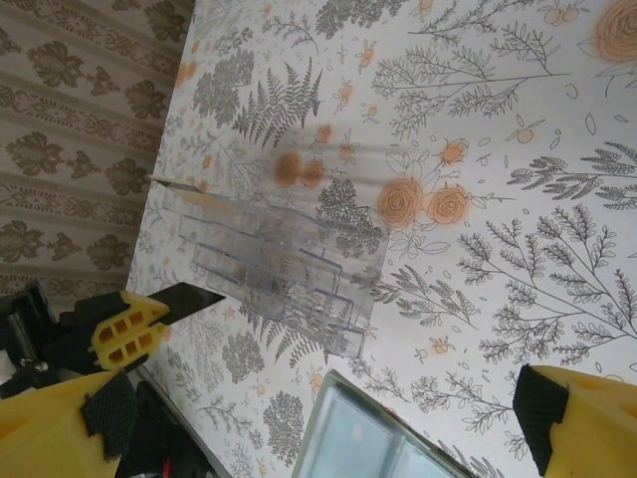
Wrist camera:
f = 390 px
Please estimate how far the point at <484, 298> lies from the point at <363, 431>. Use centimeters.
13.2 centimetres.
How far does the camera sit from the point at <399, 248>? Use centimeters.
29.7 centimetres.
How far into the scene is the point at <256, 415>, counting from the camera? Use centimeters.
38.4 centimetres.
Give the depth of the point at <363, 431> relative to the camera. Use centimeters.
28.4 centimetres.
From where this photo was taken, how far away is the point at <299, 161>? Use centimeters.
39.5 centimetres.
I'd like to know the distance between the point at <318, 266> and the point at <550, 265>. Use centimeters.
18.9 centimetres.
